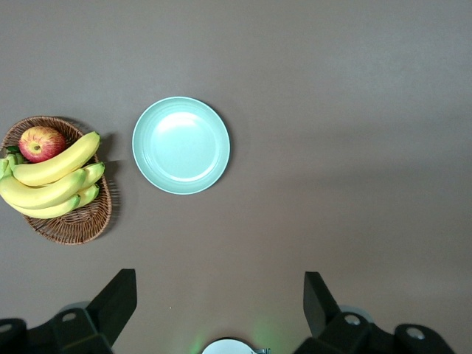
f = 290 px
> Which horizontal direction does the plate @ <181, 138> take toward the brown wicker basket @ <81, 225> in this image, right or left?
Left.
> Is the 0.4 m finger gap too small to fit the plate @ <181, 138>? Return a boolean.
False
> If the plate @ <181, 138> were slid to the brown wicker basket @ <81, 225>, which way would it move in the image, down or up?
Down.
